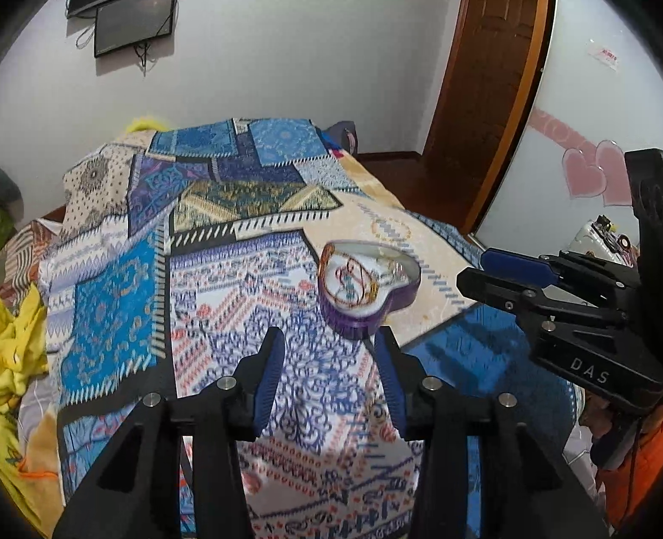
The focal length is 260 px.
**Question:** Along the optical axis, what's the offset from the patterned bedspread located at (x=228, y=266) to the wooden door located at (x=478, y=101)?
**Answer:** 42.6 in

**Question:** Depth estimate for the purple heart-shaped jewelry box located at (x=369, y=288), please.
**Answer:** 9.5 in

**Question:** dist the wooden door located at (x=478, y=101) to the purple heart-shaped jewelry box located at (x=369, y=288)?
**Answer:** 76.2 in

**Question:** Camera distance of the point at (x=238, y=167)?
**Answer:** 23.4 in

